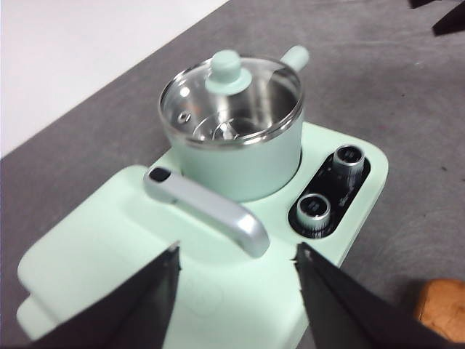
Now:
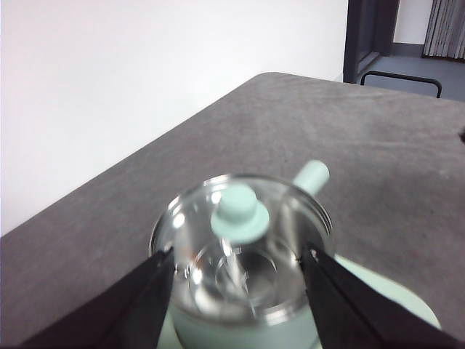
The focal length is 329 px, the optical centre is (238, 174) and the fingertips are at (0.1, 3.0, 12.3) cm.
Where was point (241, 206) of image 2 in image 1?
[227, 64]
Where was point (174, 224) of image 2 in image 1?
[181, 93]
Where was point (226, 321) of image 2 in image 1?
[221, 144]
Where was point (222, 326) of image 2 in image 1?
[218, 149]
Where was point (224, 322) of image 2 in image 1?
[219, 144]
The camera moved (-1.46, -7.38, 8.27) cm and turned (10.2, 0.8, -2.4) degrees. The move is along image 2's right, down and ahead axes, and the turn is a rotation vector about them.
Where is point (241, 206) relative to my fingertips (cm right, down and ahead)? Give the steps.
In image 1: (227, 64)
Lens distortion: small
Without the rotation = (227, 64) rotated by (-10.2, -0.8, 2.4) degrees = (226, 126)
Parallax in y = 126 - 206 = -80 px
Pixels from centre = 126 - 174 = -48 px
Depth = (focal length * move down - pixels from centre * move ahead) / parallax = (329 * (-7.38) - (-48) * 8.27) / (-80) = (-2428.02 - (-396.96)) / (-80) = -2031.06 / (-80) = 25.4 cm
Right of the camera = (x - centre x) * depth / focal length = (241 - 238) * 25.4 / 329 = 0.2 cm
Down from the camera = (y - centre y) * depth / focal length = (206 - 174) * 25.4 / 329 = 2.5 cm
From the fingertips = (right, down, depth) - fingertips = (0.2, 2.5, 25.4) - (0.1, 3.0, 12.3) = (0.1, -0.5, 13.1) cm
Between the fingers? no
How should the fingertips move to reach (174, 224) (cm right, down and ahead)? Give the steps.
In image 1: (181, 93)
Lens distortion: small
Without the rotation = (181, 93) rotated by (-10.2, -0.8, 2.4) degrees = (180, 151)
Parallax in y = 151 - 224 = -73 px
Pixels from centre = 151 - 174 = -23 px
Depth = (focal length * move down - pixels from centre * move ahead) / parallax = (329 * (-7.38) - (-23) * 8.27) / (-73) = (-2428.02 - (-190.21)) / (-73) = -2237.81 / (-73) = 30.7 cm
Right of the camera = (x - centre x) * depth / focal length = (174 - 238) * 30.7 / 329 = -6.0 cm
Down from the camera = (y - centre y) * depth / focal length = (224 - 174) * 30.7 / 329 = 4.7 cm
From the fingertips = (right, down, depth) - fingertips = (-6.0, 4.7, 30.7) - (0.1, 3.0, 12.3) = (-6.1, 1.7, 18.4) cm
Between the fingers? no
